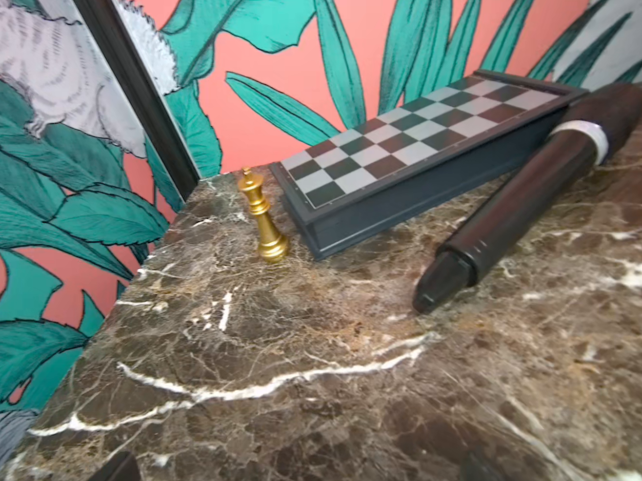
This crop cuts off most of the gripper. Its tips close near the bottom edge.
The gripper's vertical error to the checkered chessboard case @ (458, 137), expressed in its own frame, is 6.5 cm up.
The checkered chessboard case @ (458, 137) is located 27.8 cm from the end effector's fingertips.
